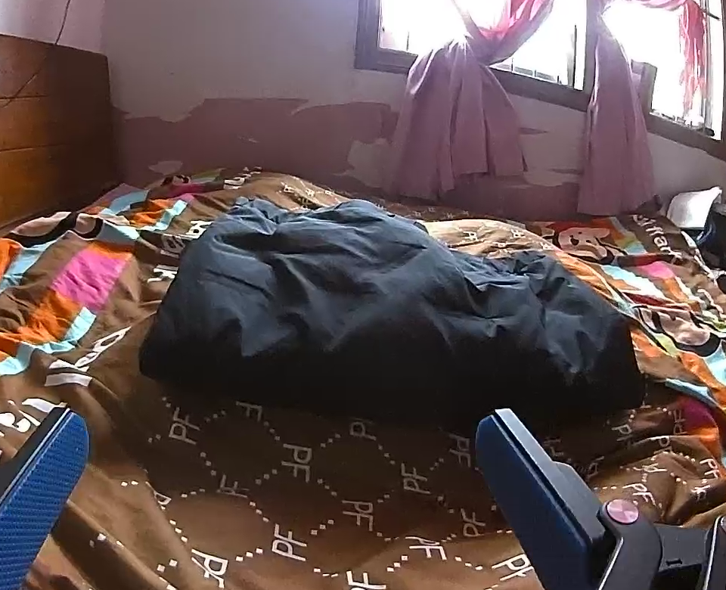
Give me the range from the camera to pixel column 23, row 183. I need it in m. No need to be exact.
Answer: Approximately 0.93 m.
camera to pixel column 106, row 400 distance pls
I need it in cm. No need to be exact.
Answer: Depth: 37 cm.
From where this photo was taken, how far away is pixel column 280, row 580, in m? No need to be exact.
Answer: Looks like 0.26 m.
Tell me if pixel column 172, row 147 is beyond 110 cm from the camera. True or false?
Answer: True
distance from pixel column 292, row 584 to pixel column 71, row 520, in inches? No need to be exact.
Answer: roughly 6 in
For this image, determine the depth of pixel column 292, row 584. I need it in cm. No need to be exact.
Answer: 26 cm or so.
